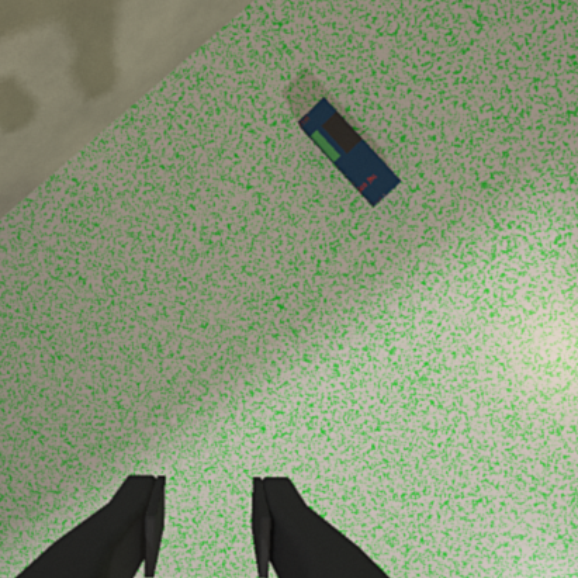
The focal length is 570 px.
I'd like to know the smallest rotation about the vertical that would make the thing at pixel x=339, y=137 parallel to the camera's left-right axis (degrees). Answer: 48
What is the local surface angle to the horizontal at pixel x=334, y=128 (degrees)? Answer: 0
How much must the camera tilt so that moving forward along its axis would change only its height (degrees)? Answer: 8
